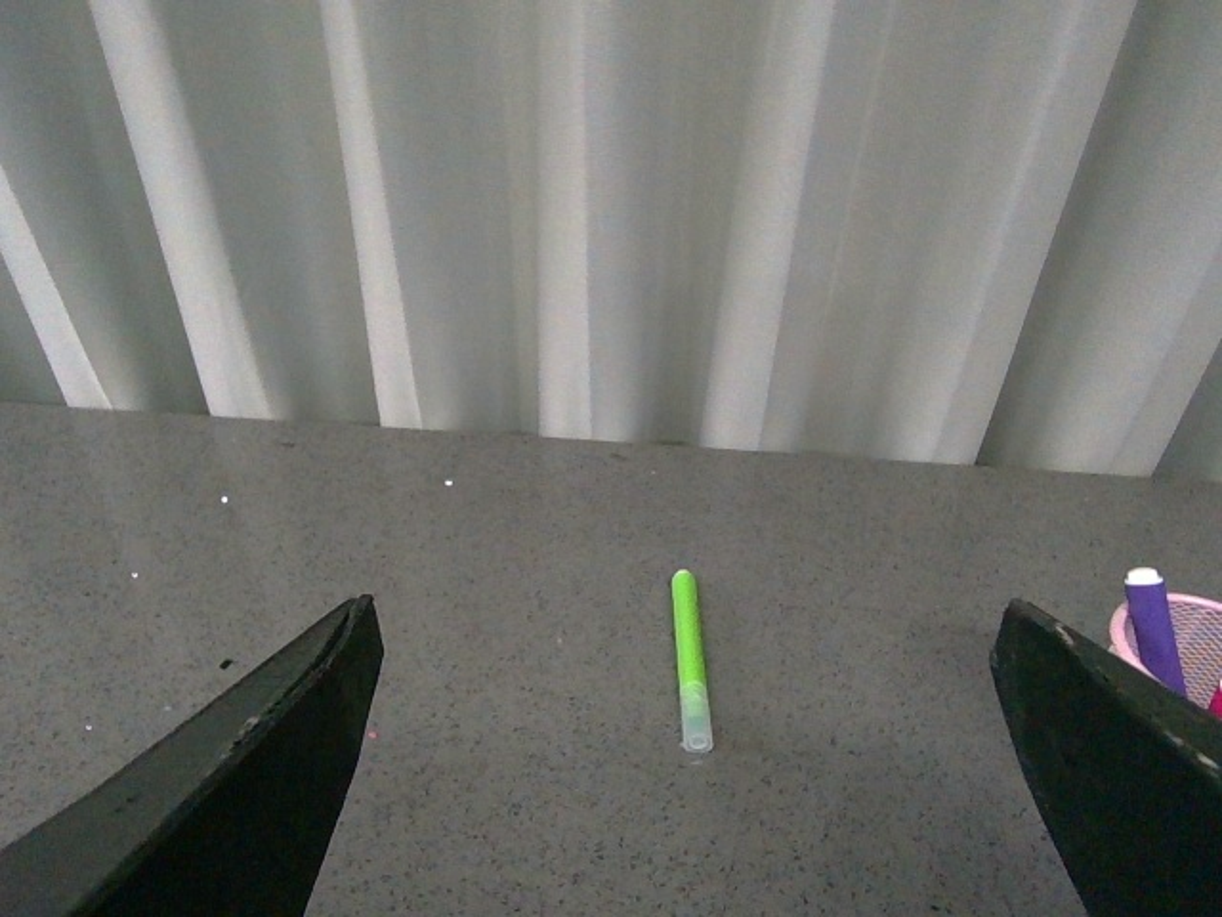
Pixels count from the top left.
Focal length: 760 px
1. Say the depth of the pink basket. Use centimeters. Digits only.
37.8
